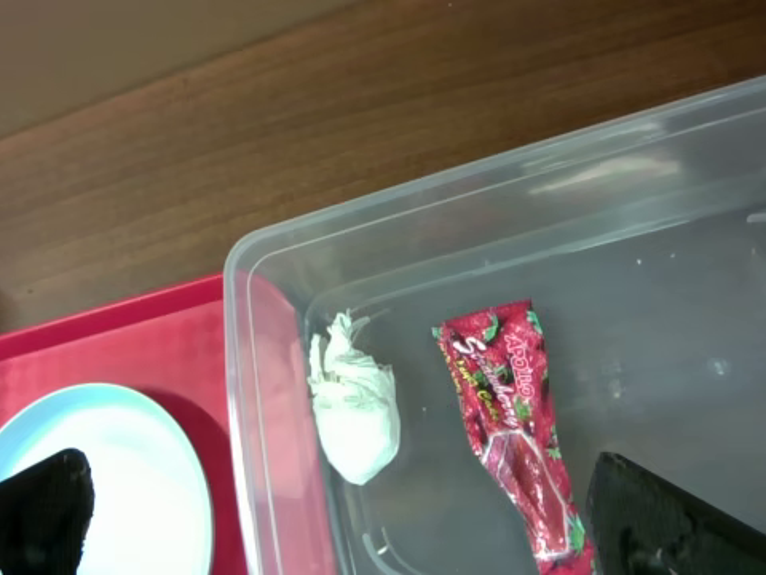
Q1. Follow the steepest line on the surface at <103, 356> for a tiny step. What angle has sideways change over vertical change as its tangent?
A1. 89 degrees

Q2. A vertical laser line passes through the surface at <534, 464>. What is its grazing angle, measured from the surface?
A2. 85 degrees

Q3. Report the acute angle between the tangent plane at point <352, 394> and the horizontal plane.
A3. 14 degrees

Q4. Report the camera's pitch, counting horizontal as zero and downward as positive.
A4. 67 degrees

